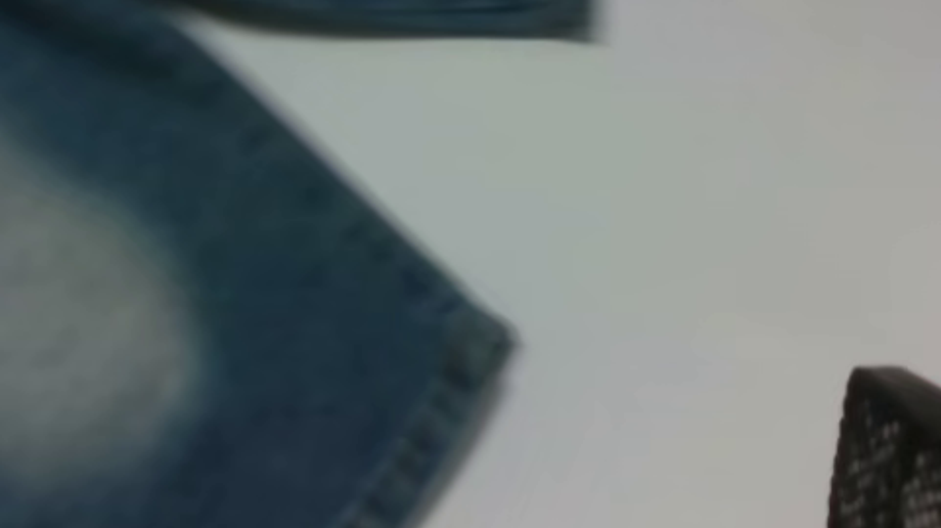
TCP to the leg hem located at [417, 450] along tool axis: 223 mm
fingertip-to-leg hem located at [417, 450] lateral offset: right 21 mm
